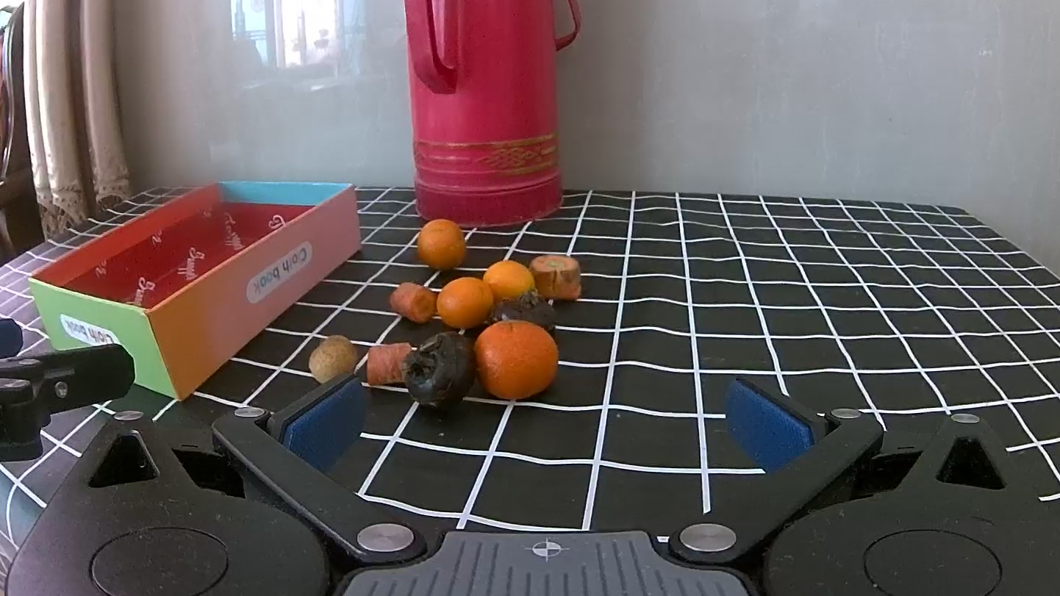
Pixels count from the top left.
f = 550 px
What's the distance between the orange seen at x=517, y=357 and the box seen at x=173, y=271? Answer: 0.347 m
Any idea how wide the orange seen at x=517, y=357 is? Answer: 0.039 m
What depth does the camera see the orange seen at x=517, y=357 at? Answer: 0.255 m
